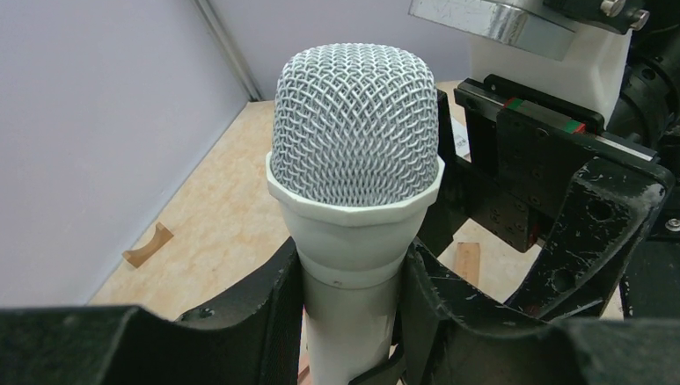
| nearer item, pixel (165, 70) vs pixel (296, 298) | Pixel (296, 298) |
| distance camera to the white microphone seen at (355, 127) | 3.4 inches |
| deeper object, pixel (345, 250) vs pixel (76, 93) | Pixel (76, 93) |
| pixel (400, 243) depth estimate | 3.9 inches |
